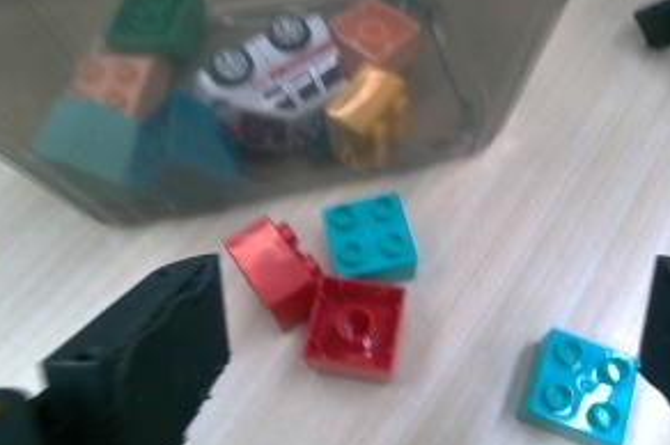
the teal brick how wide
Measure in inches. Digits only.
1.3
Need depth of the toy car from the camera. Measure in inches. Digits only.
5.9
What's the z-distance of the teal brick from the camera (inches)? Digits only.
7.7
